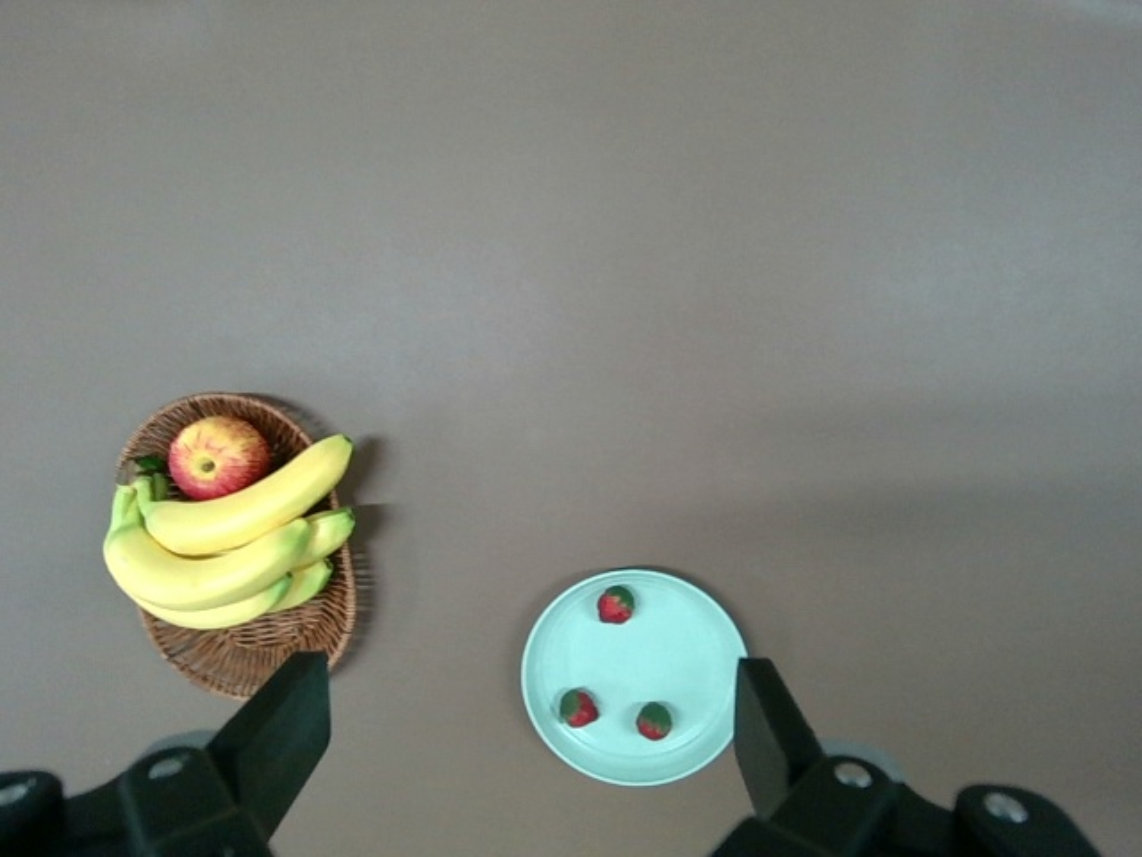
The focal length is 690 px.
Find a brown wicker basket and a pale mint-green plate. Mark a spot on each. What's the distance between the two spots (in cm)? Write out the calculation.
Brown wicker basket: at (227, 661), depth ≈ 63.8 cm
Pale mint-green plate: at (675, 652), depth ≈ 62.1 cm
Difference in the image plane ≈ 41.4 cm
Depth difference = 63.8 − 62.1 = 1.7 cm
Distance = √(difference in the image plane² + depth difference²) = √(41.4² + 1.7²) = 41.4 cm
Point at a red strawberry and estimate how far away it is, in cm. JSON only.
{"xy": [616, 602], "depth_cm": 59.8}
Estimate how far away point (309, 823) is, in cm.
66.8
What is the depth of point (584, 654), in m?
0.628
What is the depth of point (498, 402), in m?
0.611
